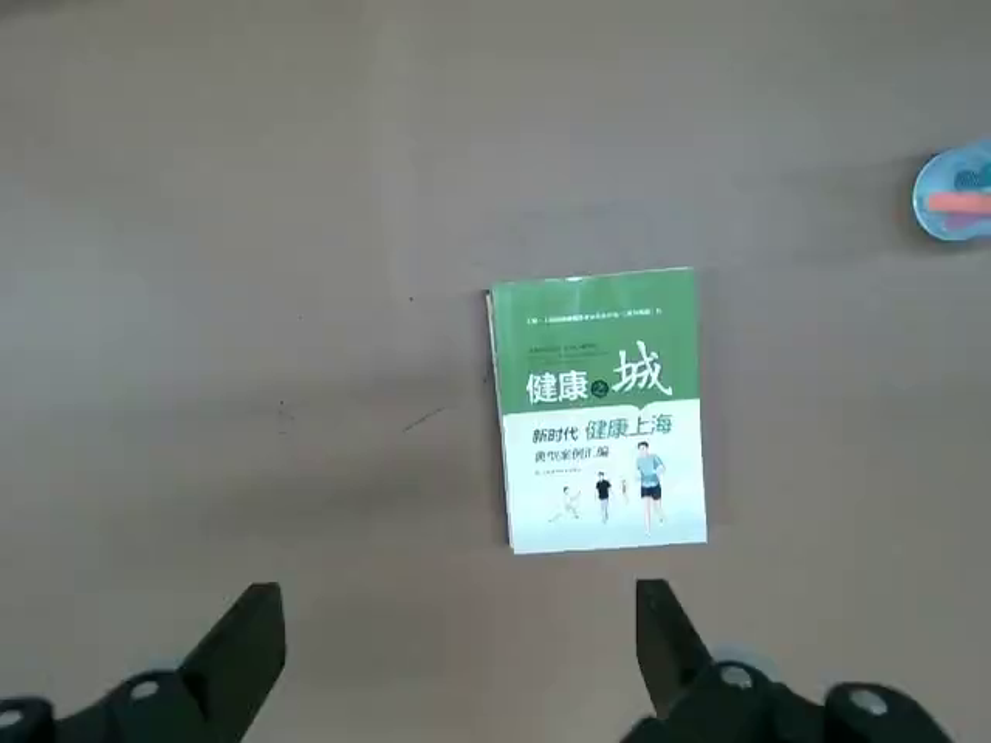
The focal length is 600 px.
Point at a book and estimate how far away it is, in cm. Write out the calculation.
Location: (593, 352)
Edges: (590, 278), (609, 546)
Apparent size = √((609 − 590)² + (546 − 278)²) = 269 px
True size ≈ 23.7 cm
Depth = focal length × true size ÷ apparent size = 600 × 23.7 ÷ 269 = 52.9 cm
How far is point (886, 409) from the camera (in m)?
0.563
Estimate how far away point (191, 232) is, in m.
0.546
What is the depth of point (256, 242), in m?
0.547
